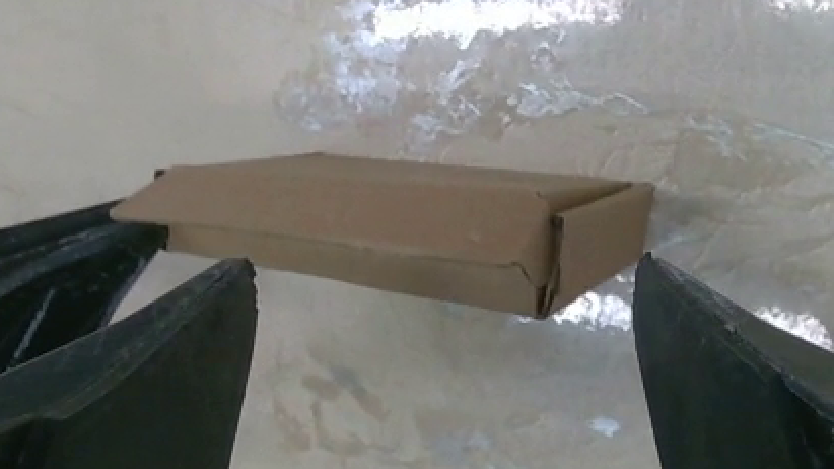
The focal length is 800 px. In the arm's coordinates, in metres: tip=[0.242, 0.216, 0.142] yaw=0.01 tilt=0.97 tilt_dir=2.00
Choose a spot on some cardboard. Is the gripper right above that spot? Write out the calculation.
Cardboard: at (483, 238)
Where the gripper would land: (542, 252)
Error right in the image ≈ -0.013 m
Error up in the image ≈ 0.003 m
Image right, in the arm's axes = (cos(yaw), sin(yaw)) = (cos(0.01), sin(0.01)) = (1.000, 0.010)
Image up, in the arm's axes = (-sin(yaw), cos(yaw)) = (-0.010, 1.000)
Move = error right × image right + error up × image up = -0.013 × (1.000, 0.010) + 0.003 × (-0.010, 1.000) = (-0.013, 0.003) m
New position = tip + move = (0.242, 0.216) + (-0.013, 0.003) = (0.229, 0.219) m
Distance to move = √((-0.013)² + 0.003²) = 0.013 m
Lined up (within 0.02 m)? 0.013 < 0.02, so yes
